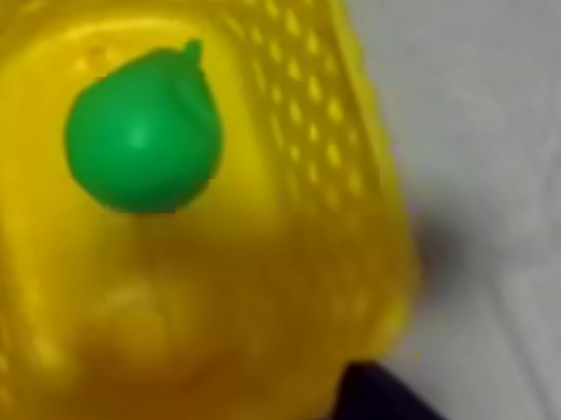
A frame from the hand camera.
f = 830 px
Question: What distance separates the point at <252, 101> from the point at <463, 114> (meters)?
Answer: 0.097 metres

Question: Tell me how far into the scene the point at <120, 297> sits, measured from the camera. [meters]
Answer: 0.348 metres

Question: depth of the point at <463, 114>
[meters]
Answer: 0.374 metres

